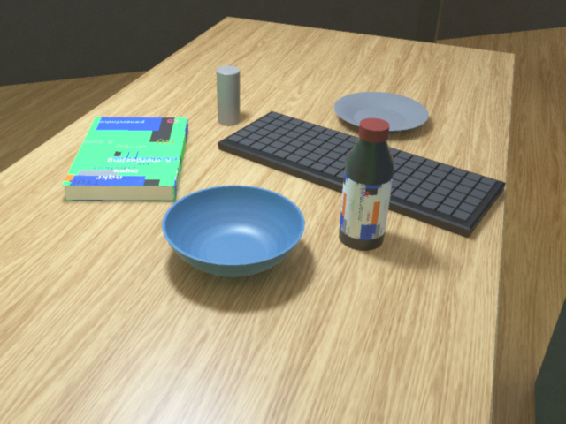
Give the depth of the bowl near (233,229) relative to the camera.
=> 0.708 m
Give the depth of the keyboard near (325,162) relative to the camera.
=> 0.822 m
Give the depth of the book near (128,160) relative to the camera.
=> 0.798 m
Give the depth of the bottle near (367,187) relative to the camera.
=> 0.647 m
